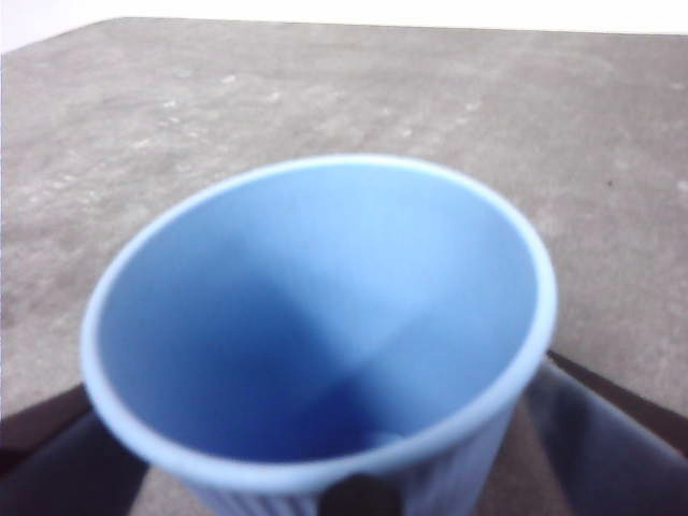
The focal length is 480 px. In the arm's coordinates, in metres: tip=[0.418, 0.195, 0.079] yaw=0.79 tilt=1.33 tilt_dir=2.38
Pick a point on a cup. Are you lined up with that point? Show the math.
Cup: pixel (323, 323)
Going straight down, the gripper lands at: (359, 445)
Error right in the image ≈ -0.008 m
Error up in the image ≈ 0.009 m
Image right, in the arm's axes = (cos(yaw), sin(yaw)) = (cos(0.79), sin(0.79)) = (0.704, 0.710)
Image up, in the arm's axes = (-sin(yaw), cos(yaw)) = (-0.710, 0.704)
Move = error right · image right + error up · image up = -0.008 · (0.704, 0.710) + 0.009 · (-0.710, 0.704) = (-0.012, 0.001) m
New position = tip + move = (0.418, 0.195) + (-0.012, 0.001) = (0.406, 0.196) m
Length of the move = √((-0.012)² + 0.001²) = 0.012 m
Lined up (within 0.02 m)? 0.012 < 0.02, so yes
